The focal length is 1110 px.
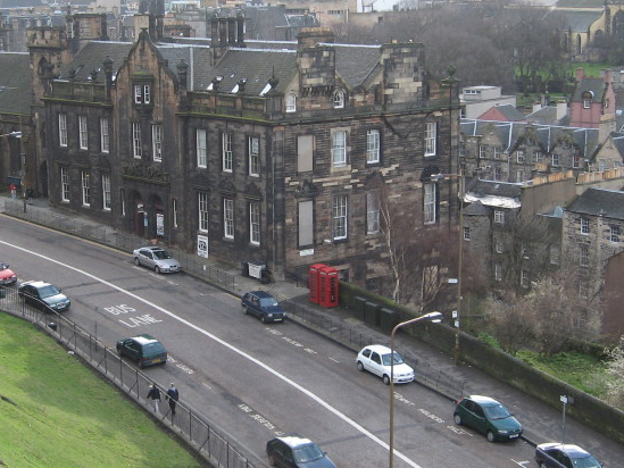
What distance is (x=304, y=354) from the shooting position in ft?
150

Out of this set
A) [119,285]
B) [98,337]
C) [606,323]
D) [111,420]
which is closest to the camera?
[111,420]

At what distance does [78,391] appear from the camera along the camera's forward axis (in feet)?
125

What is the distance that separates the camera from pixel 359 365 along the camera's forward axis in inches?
1735

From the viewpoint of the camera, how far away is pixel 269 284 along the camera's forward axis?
55864 millimetres

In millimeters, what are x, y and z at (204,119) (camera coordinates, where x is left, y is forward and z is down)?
(5818, 59391, -6156)

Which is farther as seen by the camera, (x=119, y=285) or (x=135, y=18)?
(x=135, y=18)

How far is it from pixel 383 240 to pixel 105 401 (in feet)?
82.6

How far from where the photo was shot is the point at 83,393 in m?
37.9

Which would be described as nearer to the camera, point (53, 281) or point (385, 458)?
point (385, 458)

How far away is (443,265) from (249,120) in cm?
1419

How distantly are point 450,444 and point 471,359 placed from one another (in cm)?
844

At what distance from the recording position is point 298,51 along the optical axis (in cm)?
5572

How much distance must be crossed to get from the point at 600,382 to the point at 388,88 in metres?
19.5

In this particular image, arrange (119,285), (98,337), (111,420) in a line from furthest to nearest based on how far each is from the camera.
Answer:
(119,285) > (98,337) > (111,420)

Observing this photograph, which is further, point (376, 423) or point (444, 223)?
point (444, 223)

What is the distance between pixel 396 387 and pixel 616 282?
30.6 metres

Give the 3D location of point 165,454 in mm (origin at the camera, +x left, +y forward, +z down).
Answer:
(4466, 33703, 6726)

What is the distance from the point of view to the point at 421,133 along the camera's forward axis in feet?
199

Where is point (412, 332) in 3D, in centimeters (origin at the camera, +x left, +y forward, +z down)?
(-438, 4894, 431)

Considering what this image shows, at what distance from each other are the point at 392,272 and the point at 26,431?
34191 mm

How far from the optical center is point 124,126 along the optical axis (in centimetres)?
6543

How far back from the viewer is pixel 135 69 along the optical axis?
6359 cm
